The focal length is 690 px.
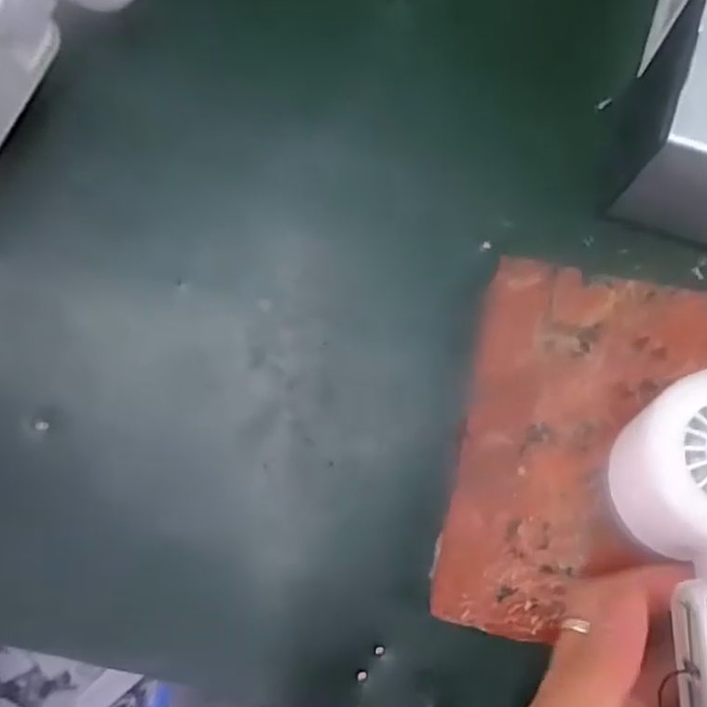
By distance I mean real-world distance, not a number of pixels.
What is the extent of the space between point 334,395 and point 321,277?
0.052 meters

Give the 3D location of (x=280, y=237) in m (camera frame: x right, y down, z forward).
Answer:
(-0.028, -0.048, 0.316)

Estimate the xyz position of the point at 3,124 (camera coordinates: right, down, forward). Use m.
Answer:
(-0.139, -0.091, 0.323)

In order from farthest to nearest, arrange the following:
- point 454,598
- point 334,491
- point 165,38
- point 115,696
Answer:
point 115,696
point 165,38
point 334,491
point 454,598

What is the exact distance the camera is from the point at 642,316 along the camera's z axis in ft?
0.842

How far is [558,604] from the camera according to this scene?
244 mm

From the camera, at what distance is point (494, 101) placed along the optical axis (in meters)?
0.320

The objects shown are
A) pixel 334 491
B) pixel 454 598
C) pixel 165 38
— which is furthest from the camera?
pixel 165 38

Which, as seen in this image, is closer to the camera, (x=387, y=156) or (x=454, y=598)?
(x=454, y=598)

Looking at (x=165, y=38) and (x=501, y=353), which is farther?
(x=165, y=38)

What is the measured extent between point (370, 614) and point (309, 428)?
0.084 meters

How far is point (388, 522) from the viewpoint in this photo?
0.293 metres

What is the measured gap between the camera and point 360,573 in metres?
0.291

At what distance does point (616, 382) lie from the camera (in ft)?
0.835

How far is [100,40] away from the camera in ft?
1.069

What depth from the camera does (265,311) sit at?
1.019 feet

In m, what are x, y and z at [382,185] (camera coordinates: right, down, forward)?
(0.016, -0.073, 0.319)

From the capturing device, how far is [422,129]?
1.053 ft

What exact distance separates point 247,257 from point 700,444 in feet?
0.668

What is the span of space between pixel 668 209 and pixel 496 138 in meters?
0.086

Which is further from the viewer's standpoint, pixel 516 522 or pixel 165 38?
pixel 165 38

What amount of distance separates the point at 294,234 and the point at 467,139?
89 mm
